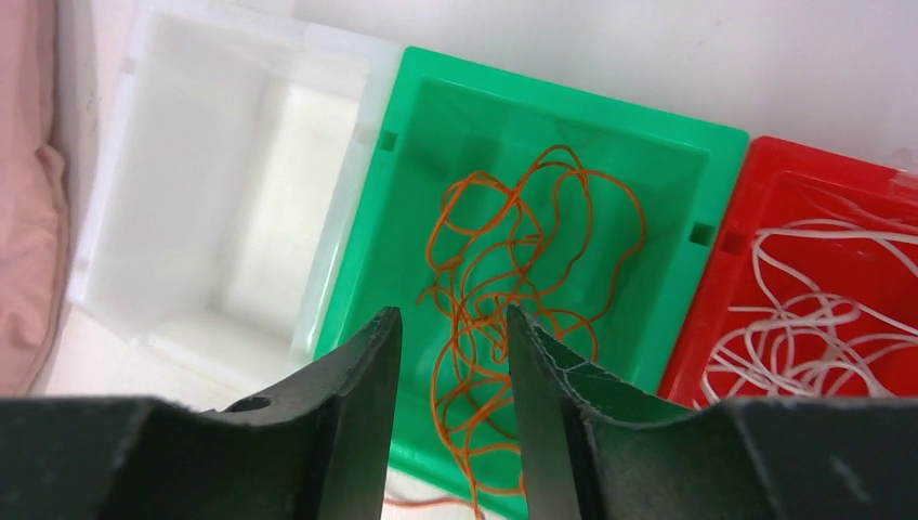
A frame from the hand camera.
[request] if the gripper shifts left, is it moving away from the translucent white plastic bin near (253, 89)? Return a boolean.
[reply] False
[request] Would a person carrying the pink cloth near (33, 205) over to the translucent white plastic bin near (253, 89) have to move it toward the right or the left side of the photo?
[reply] right
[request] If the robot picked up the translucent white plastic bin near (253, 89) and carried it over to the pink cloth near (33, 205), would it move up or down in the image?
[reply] down
